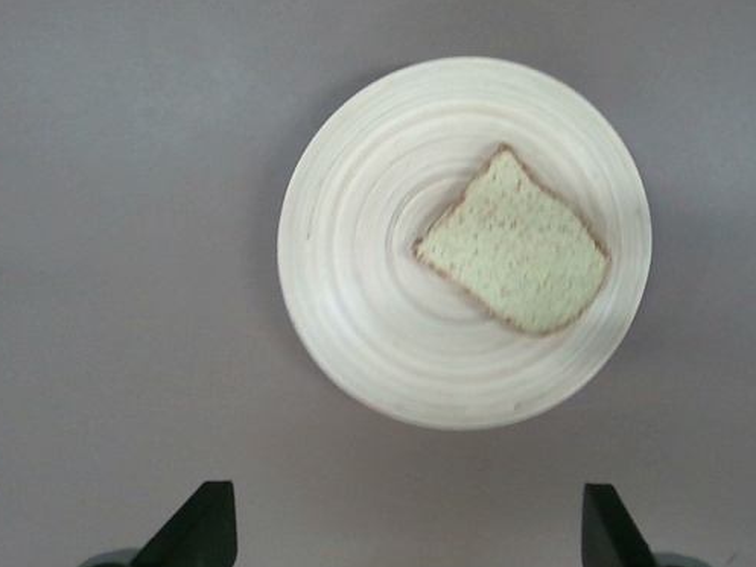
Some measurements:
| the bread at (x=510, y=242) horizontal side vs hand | right |
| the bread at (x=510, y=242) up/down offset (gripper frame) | 3 in up |
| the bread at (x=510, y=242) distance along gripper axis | 13 in |
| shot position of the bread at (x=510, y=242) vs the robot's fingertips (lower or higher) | higher |
